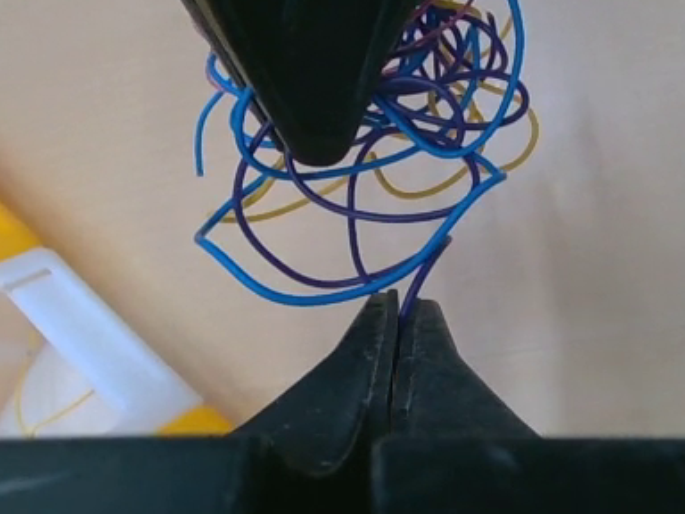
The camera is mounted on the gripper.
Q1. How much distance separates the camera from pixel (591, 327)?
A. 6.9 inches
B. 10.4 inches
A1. B. 10.4 inches

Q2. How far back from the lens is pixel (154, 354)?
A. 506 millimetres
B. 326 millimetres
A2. B. 326 millimetres

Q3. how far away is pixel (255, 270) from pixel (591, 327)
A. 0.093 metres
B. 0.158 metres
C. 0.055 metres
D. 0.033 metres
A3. B. 0.158 metres

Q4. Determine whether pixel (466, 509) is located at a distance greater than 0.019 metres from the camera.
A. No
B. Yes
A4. B. Yes

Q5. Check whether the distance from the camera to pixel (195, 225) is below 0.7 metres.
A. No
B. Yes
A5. B. Yes

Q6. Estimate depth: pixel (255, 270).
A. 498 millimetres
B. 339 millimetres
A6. B. 339 millimetres

